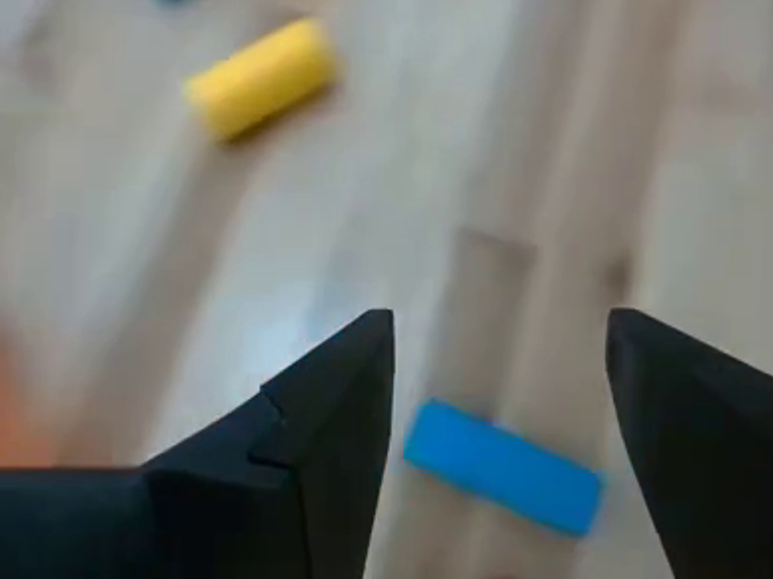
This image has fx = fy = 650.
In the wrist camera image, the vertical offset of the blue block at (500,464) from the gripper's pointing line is 11.0cm down.
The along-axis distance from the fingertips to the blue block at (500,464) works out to 10.0cm.
